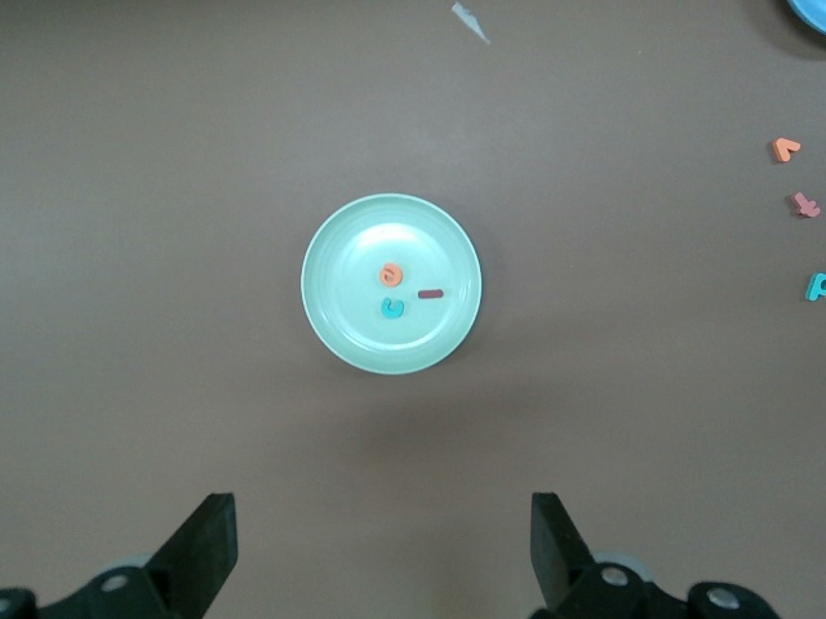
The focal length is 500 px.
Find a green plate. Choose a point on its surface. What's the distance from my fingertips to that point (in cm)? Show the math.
Where the fingertips would meet: pixel (385, 504), depth ~ 16.4 cm
Green plate: pixel (389, 348), depth ~ 57.3 cm
Ahead = object depth - fingertip depth = 57.3 - 16.4 = 40.9 cm
Right of the fingertips ~ -2.2 cm
Down from the fingertips ~ -2.4 cm
Total distance = sqrt(ahead**2 + right**2 + down**2) = sqrt(40.9**2 + (-2.2)**2 + (-2.4)**2) = 41.0 cm
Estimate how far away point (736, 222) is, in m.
0.55
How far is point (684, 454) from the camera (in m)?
0.59
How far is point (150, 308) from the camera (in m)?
0.58
